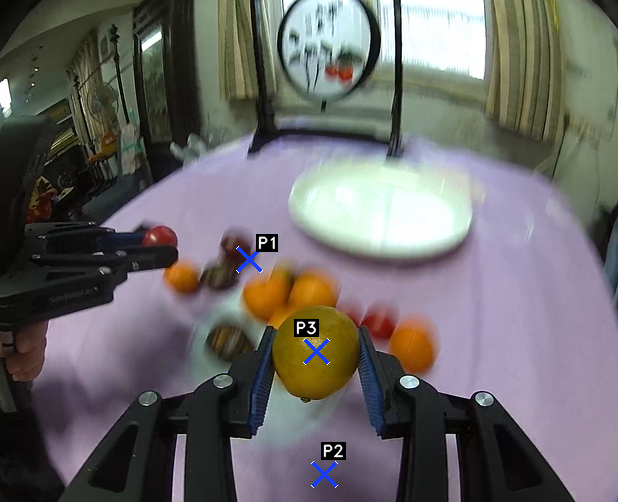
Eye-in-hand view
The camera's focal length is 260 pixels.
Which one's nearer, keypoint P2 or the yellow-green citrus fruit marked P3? the yellow-green citrus fruit marked P3
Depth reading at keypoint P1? roughly 12.0 inches
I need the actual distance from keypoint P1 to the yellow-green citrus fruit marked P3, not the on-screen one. roughly 8.9 inches
